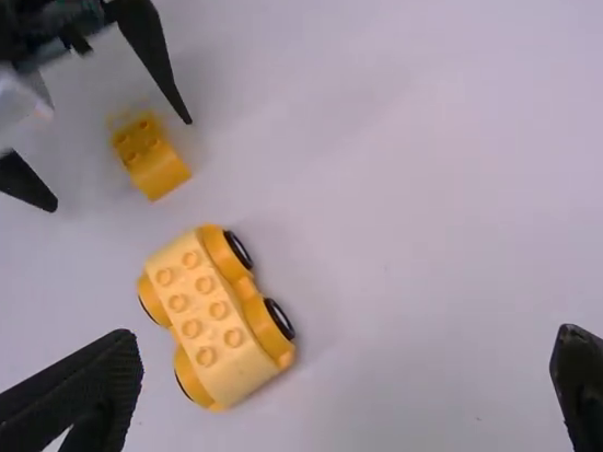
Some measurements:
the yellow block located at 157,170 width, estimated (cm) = 3.1
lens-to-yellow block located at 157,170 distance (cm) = 27.1
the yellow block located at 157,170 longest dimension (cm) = 5.2
